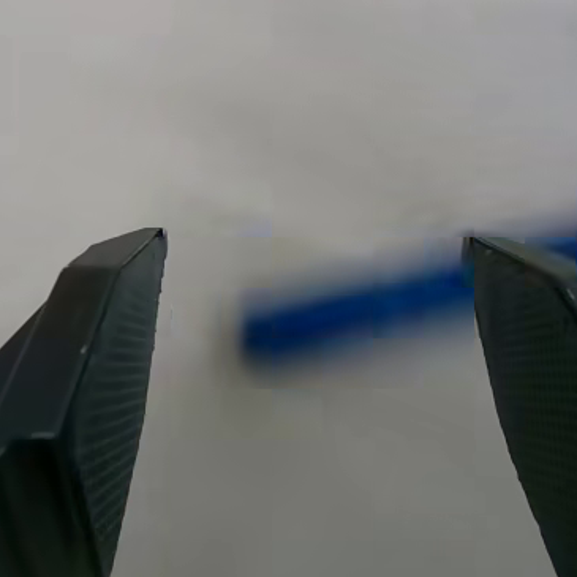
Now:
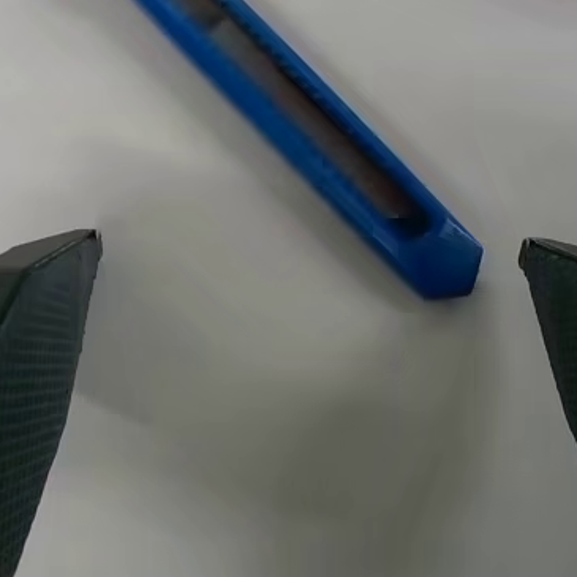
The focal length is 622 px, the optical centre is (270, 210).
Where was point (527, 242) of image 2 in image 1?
on the gripper
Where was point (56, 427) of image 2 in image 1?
on the gripper
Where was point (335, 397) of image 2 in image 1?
out of view
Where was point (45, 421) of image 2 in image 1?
on the gripper
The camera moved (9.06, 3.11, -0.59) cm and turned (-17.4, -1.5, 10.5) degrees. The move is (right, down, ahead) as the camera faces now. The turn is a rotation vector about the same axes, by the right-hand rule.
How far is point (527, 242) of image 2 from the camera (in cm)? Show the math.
Same point in image 1: it moves with the camera, so can't triangulate
Estimated depth ≈ 10.1 cm
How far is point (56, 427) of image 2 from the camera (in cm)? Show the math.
Same point in image 1: it moves with the camera, so can't triangulate
Estimated depth ≈ 8.0 cm
